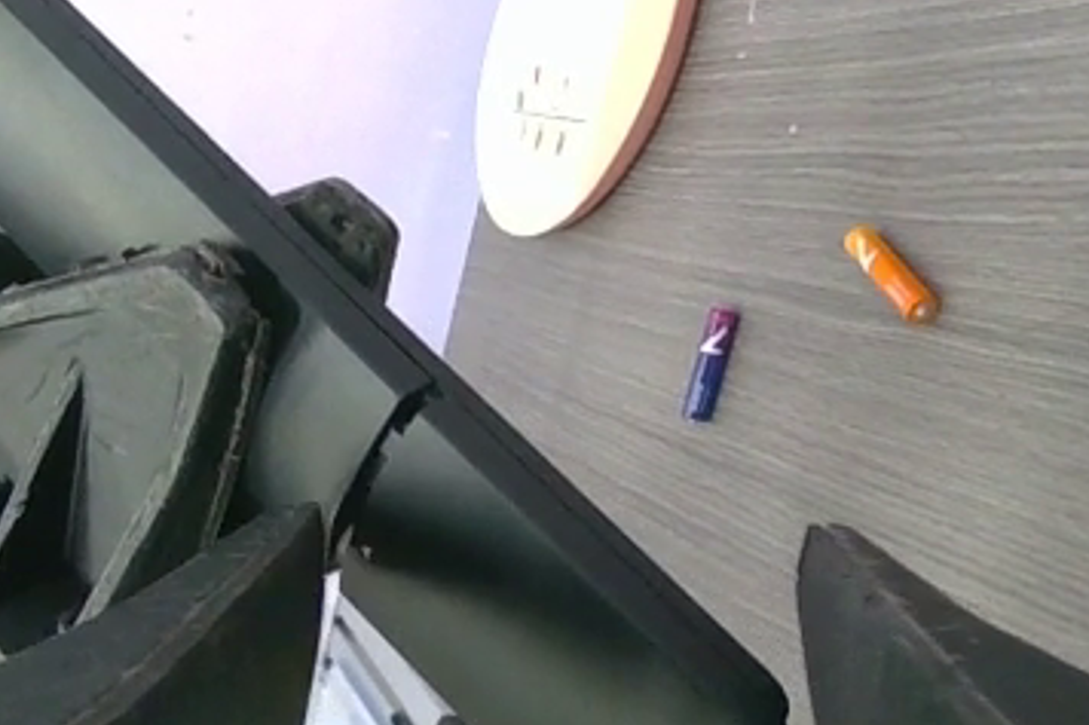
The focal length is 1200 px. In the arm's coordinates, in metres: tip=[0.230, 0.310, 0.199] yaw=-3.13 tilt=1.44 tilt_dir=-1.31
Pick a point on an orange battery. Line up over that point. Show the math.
Orange battery: pixel (870, 249)
Where the gripper would land: (557, 544)
Gap right in the image ≈ -0.111 m (measured in the arm's xy plane; from this camera angle, the point appears right of the landing spot)
Gap up in the image ≈ 0.149 m
Image right, in the arm's axes = (cos(yaw), sin(yaw)) = (cos(-3.13), sin(-3.13)) = (-1.000, -0.012)
Image up, in the arm's axes = (-sin(yaw), cos(yaw)) = (0.012, -1.000)
Move = gap right · image right + gap up · image up = -0.111 · (-1.000, -0.012) + 0.149 · (0.012, -1.000) = (0.113, -0.148) m
Goal = tip + move = (0.230, 0.310) + (0.113, -0.148) = (0.343, 0.162) m
Distance to move = √(0.113² + (-0.148)²) = 0.186 m
Lined up already (within 0.02 m)? 0.186 ≥ 0.02, so no
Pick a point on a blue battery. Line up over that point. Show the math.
Blue battery: pixel (720, 325)
Where the gripper would land: (557, 544)
Gap right in the image ≈ -0.194 m (measured in the arm's xy plane; from this camera angle, the point appears right of the landing spot)
Gap up in the image ≈ 0.161 m
Image right, in the arm's axes = (cos(yaw), sin(yaw)) = (cos(-3.13), sin(-3.13)) = (-1.000, -0.012)
Image up, in the arm's axes = (-sin(yaw), cos(yaw)) = (0.012, -1.000)
Move = gap right · image right + gap up · image up = -0.194 · (-1.000, -0.012) + 0.161 · (0.012, -1.000) = (0.196, -0.159) m
Goal = tip + move = (0.230, 0.310) + (0.196, -0.159) = (0.426, 0.151) m
Distance to move = √(0.196² + (-0.159)²) = 0.252 m
Lined up already (within 0.02 m)? 0.252 ≥ 0.02, so no
